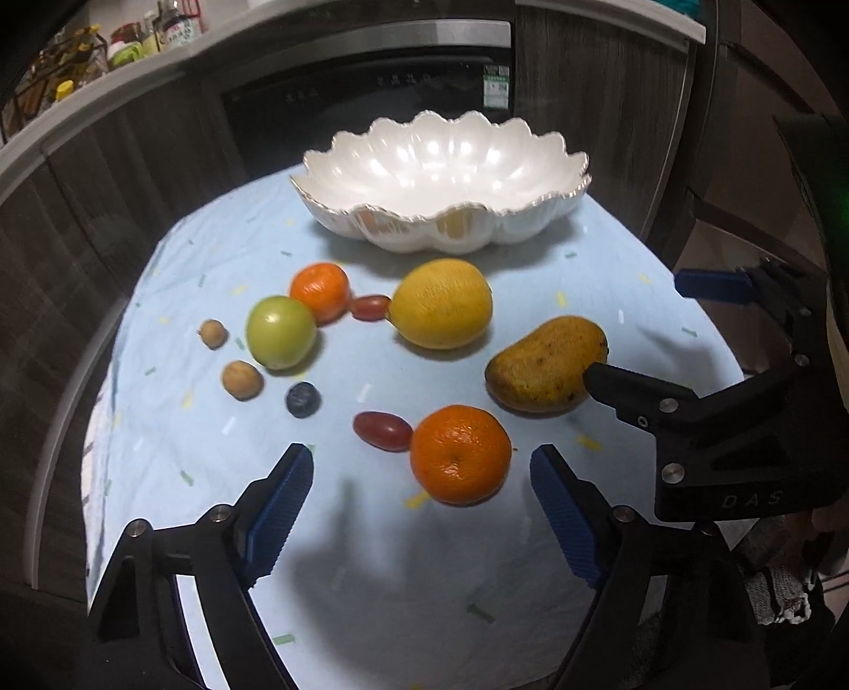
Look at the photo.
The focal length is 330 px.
estimated 3D distance, the pale blue cloth at (387, 590) to the lemon at (440, 308):
15.0 cm.
width of the lemon at (440, 308) in scene:
5.9 cm.
3D distance between the green fruit at (281, 327) and the white scalloped bowl at (461, 185):
26.3 cm.
the pale blue cloth z-depth:
12.9 cm.
